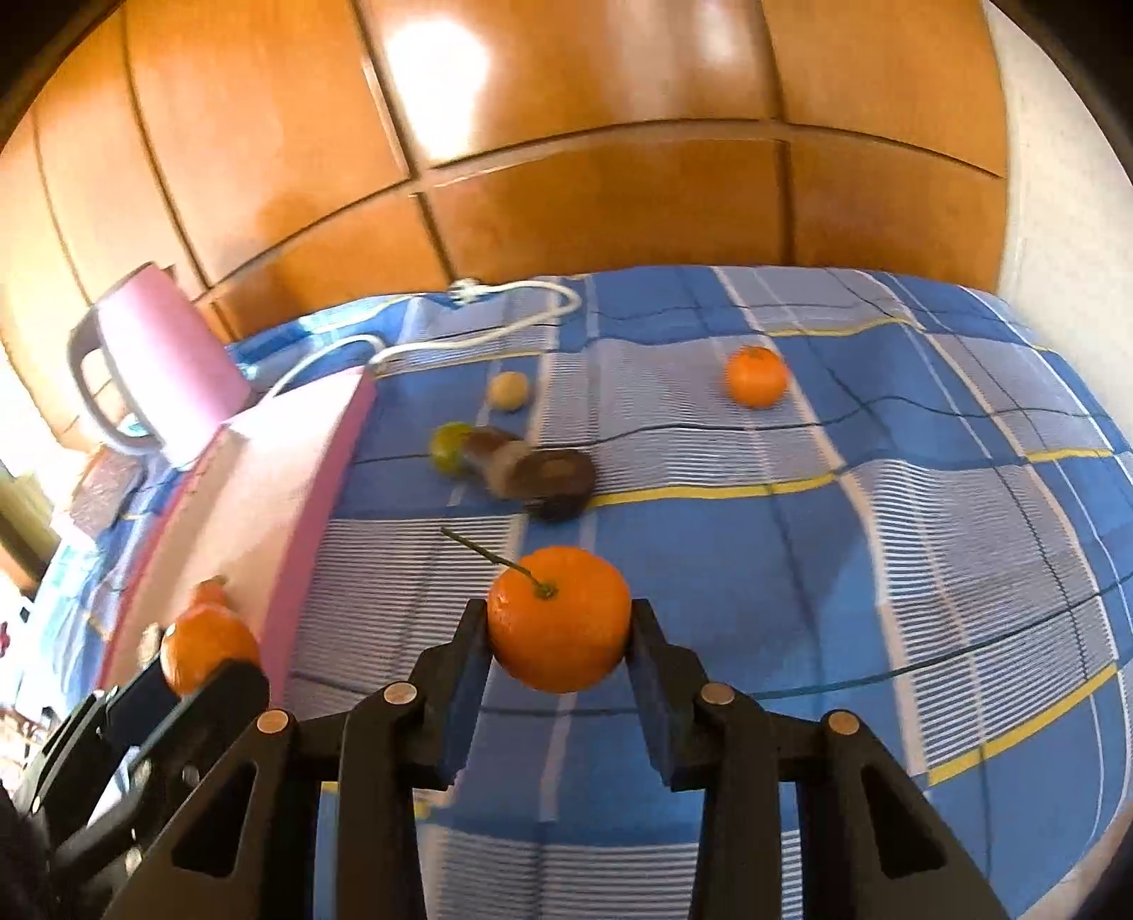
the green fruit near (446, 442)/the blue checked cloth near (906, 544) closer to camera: the blue checked cloth
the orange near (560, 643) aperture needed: 36 millimeters
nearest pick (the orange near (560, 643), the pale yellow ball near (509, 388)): the orange
